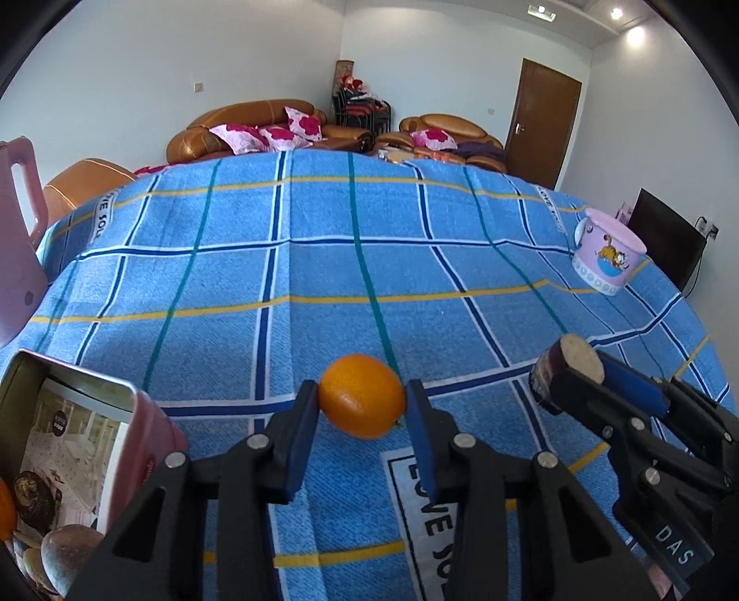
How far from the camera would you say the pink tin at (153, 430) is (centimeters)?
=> 8.7 cm
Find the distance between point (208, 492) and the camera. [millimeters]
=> 62 mm
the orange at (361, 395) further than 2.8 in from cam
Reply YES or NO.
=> YES
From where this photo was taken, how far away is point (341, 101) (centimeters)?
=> 297.4 cm
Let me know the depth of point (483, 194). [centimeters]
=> 31.4 cm
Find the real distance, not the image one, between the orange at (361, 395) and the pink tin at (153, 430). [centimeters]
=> 9.1 cm
